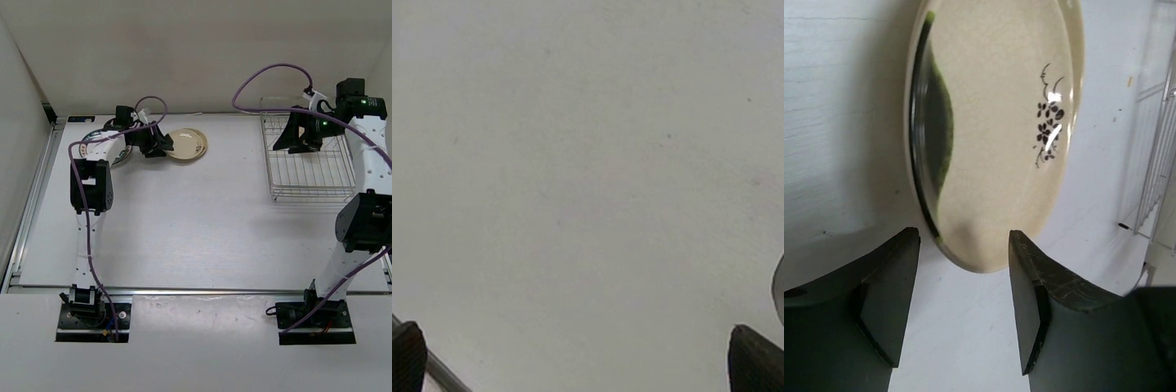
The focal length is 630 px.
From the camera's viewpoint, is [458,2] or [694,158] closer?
[694,158]

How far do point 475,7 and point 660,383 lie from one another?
0.32 meters

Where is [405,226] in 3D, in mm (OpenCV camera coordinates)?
(-170, 30, 596)

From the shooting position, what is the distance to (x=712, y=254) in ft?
1.30

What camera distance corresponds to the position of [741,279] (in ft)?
1.27

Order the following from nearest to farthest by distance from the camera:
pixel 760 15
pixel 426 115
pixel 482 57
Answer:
pixel 760 15, pixel 482 57, pixel 426 115

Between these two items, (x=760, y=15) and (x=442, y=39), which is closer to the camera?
(x=760, y=15)

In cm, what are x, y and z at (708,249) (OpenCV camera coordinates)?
(7.7, 3.4, 39.8)

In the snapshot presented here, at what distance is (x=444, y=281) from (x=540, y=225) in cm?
13.7

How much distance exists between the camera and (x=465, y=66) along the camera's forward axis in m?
0.52

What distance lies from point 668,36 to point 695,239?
0.418 ft

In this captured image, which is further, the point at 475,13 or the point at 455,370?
the point at 455,370

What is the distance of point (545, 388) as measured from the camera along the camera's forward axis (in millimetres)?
503

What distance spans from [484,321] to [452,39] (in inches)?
9.23

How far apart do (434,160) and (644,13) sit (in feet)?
0.78

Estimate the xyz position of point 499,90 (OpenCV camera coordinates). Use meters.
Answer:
(-0.068, -0.079, 0.500)

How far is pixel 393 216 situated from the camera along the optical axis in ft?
1.99

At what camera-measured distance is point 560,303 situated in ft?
1.59

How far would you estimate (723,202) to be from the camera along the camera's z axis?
0.39 meters

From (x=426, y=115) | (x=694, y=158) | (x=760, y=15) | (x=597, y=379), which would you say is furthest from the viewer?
(x=426, y=115)

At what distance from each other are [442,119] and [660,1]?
226 mm

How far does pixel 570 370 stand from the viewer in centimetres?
48.3

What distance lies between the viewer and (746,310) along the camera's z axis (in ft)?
1.26
